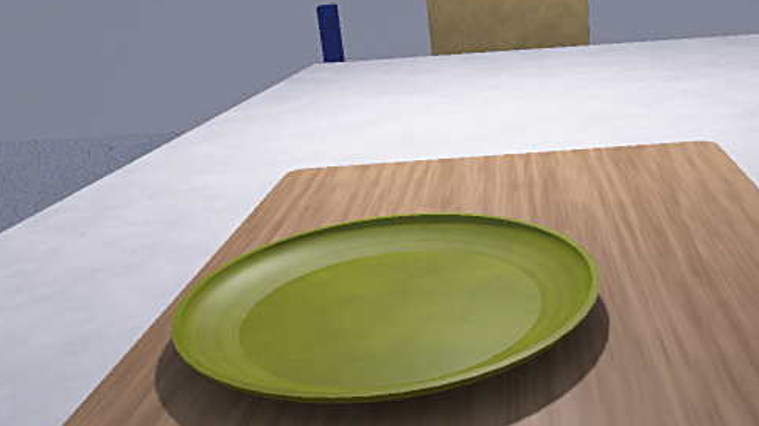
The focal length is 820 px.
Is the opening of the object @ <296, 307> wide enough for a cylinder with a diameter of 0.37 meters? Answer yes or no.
no
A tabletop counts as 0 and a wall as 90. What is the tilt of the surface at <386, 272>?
0°
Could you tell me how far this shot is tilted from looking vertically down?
71°
